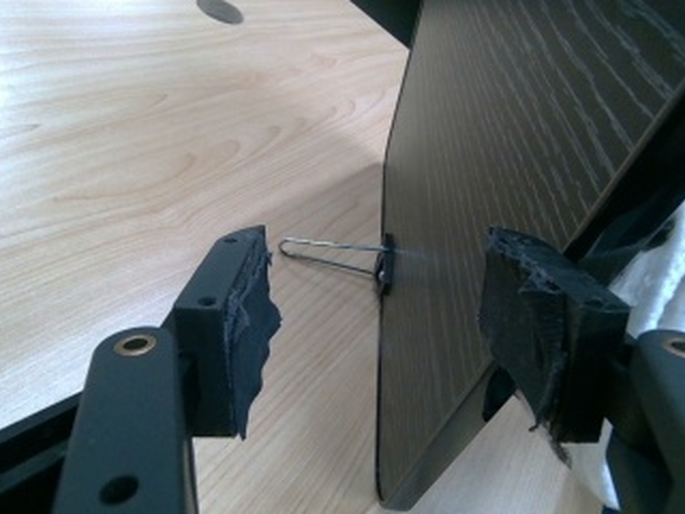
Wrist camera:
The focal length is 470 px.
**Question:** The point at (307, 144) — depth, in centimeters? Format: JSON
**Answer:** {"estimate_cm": 39}

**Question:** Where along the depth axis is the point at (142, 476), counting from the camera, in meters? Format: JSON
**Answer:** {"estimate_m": 0.05}

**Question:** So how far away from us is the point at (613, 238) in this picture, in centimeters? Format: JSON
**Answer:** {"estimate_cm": 8}

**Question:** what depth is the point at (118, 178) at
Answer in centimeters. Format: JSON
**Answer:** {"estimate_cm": 28}

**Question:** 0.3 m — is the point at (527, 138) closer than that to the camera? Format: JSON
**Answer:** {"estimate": true}

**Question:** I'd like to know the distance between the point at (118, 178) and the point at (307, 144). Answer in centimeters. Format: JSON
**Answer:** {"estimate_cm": 16}

